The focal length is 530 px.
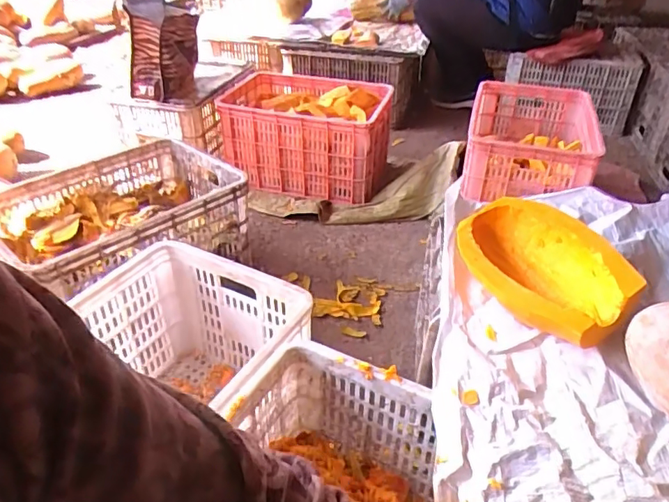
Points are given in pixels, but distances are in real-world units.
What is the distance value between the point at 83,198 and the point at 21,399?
3.798 feet

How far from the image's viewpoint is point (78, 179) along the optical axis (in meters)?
1.21

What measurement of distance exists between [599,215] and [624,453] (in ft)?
1.59

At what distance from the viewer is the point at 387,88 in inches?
67.90

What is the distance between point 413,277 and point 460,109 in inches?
43.32

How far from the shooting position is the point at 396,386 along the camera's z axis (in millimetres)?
738

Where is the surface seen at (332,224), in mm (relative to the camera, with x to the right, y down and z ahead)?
(-6, -87, 1710)

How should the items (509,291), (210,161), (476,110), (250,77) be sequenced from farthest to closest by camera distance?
(476,110)
(250,77)
(210,161)
(509,291)

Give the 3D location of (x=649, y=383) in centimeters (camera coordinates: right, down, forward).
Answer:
(34.7, 14.6, 58.0)

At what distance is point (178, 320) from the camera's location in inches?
42.85

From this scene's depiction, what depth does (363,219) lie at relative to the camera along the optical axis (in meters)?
1.68

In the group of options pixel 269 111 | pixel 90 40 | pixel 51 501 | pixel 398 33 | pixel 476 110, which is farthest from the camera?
pixel 90 40

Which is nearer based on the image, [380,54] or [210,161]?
[210,161]

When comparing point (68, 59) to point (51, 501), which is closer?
point (51, 501)

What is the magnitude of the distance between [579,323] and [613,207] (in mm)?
387

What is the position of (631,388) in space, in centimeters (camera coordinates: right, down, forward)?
(36.1, 16.6, 63.8)

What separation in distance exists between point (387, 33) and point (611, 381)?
1.74m

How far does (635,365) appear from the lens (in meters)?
0.59

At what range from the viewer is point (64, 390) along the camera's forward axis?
19.4 centimetres

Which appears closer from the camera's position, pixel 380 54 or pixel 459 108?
pixel 380 54

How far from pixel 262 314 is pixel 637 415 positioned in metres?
0.62

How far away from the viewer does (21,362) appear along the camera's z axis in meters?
0.18

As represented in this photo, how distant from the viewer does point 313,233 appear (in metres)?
1.64
